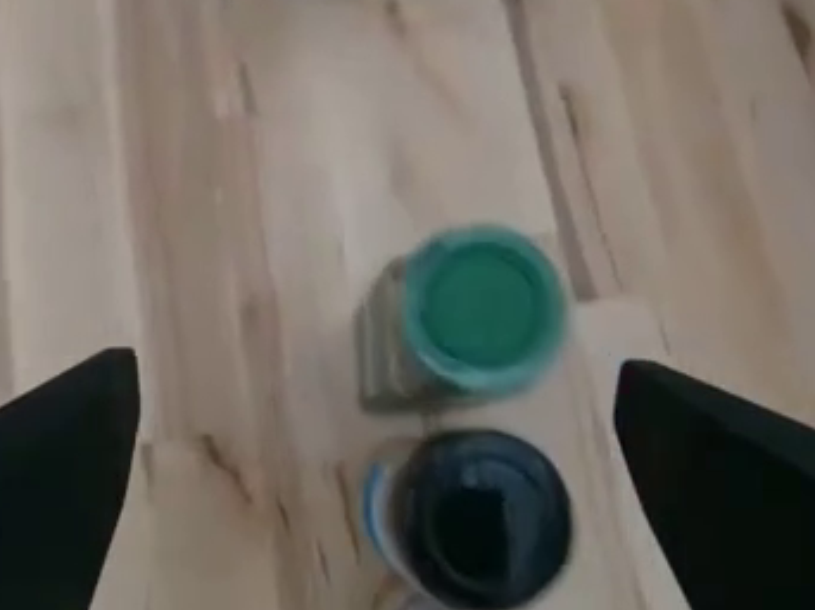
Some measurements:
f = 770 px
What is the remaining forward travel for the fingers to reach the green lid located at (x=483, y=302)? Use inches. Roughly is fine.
3
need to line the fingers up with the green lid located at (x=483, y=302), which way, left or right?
right
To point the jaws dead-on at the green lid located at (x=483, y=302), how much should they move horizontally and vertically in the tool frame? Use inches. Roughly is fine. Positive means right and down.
[1, 1]
